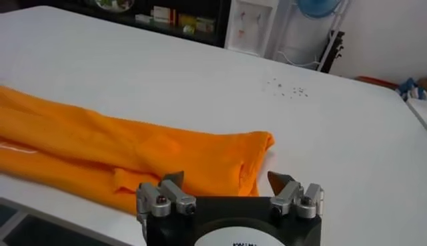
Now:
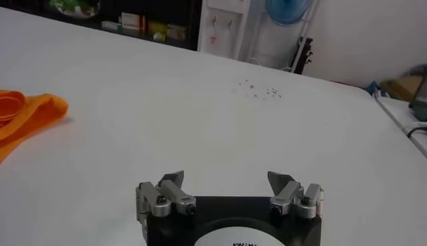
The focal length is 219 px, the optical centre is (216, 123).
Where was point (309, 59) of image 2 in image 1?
[339, 54]
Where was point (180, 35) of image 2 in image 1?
[209, 27]
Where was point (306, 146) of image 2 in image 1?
[328, 144]
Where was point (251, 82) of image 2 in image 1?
[279, 81]
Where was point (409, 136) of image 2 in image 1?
out of view
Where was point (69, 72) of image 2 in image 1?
[119, 70]
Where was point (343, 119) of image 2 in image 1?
[368, 120]
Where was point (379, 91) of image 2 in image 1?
[416, 89]
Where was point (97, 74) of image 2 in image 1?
[142, 72]
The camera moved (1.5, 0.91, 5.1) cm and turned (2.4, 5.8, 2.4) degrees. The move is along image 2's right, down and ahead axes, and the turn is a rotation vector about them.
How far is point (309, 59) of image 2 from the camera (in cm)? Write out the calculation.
In image 1: (339, 54)
Lens distortion: small
Corrected for the turn = (339, 54) rotated by (-2.4, -5.8, -2.4) degrees = (307, 63)
Shift in y = 63 − 59 = 4 px, too small to triangulate
Depth by eye ≈ 175.6 cm
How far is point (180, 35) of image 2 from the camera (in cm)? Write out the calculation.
In image 1: (209, 27)
Lens distortion: small
Corrected for the turn = (209, 27) rotated by (-2.4, -5.8, -2.4) degrees = (183, 38)
Shift in x = 183 − 180 = 3 px, too small to triangulate
Depth by eye ≈ 174.5 cm
